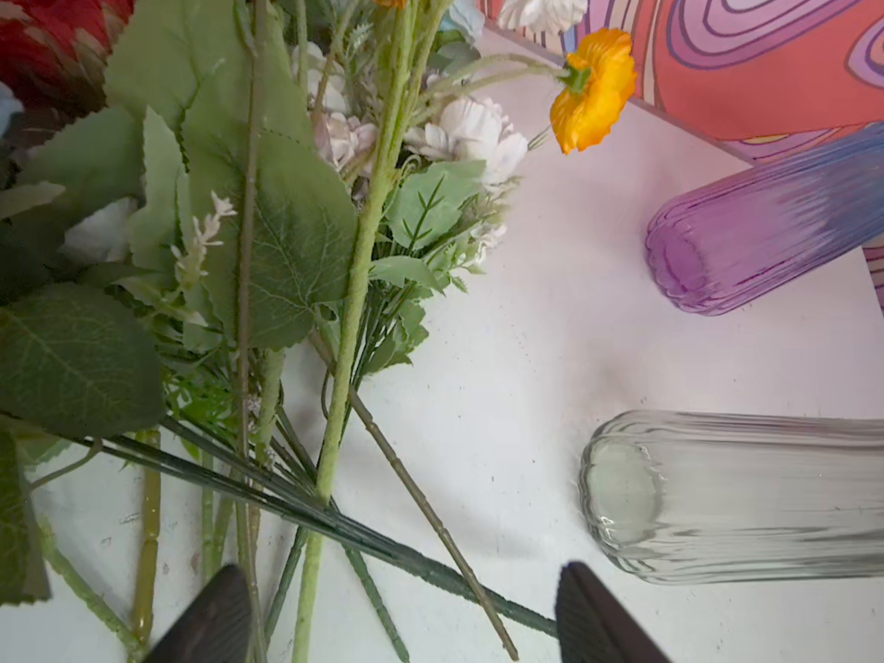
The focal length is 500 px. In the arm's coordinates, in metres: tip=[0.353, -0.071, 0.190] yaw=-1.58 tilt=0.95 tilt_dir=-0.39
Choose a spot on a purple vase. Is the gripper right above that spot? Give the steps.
Purple vase: pixel (768, 223)
Going straight down, the gripper lands at: (241, 562)
Gap right in the image ~ 0.344 m
Gap up in the image ~ 0.206 m
Image right, in the arm's axes = (cos(yaw), sin(yaw)) = (cos(-1.58), sin(-1.58)) = (-0.009, -1.000)
Image up, in the arm's axes = (-sin(yaw), cos(yaw)) = (1.000, -0.009)
Move = gap right * image right + gap up * image up = 0.344 * (-0.009, -1.000) + 0.206 * (1.000, -0.009) = (0.203, -0.346) m
Target = tip + move = (0.353, -0.071) + (0.203, -0.346) = (0.556, -0.417) m
Length of the move = sqrt(0.203**2 + (-0.346)**2) = 0.401 m
Lined up (within 0.02 m)? 0.401 >= 0.02, so no
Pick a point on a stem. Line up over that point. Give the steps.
Stem: pixel (392, 133)
Going straight down, the gripper lands at: (241, 562)
Gap right in the image ~ 0.028 m
Gap up in the image ~ 0.157 m
Image right, in the arm's axes = (cos(yaw), sin(yaw)) = (cos(-1.58), sin(-1.58)) = (-0.009, -1.000)
Image up, in the arm's axes = (-sin(yaw), cos(yaw)) = (1.000, -0.009)
Move = gap right * image right + gap up * image up = 0.028 * (-0.009, -1.000) + 0.157 * (1.000, -0.009) = (0.157, -0.029) m
Target = tip + move = (0.353, -0.071) + (0.157, -0.029) = (0.510, -0.100) m
Length of the move = sqrt(0.157**2 + (-0.029)**2) = 0.160 m
Lined up before moving (within 0.02 m)? 0.160 >= 0.02, so no
